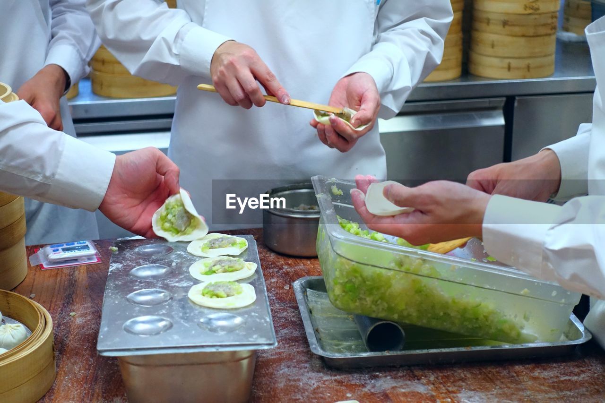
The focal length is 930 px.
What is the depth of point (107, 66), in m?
2.04
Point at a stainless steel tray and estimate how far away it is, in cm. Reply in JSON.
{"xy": [419, 342], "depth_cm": 122.9}
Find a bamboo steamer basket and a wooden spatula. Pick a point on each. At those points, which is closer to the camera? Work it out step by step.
Bamboo steamer basket: pixel (510, 66), depth ≈ 217.5 cm
Wooden spatula: pixel (291, 101), depth ≈ 145.3 cm
Compare the depths: 145.3 < 217.5
Closer: wooden spatula
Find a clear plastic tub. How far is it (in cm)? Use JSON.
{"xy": [432, 281], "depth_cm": 116.8}
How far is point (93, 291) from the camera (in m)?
1.32
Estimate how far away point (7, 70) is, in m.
1.63
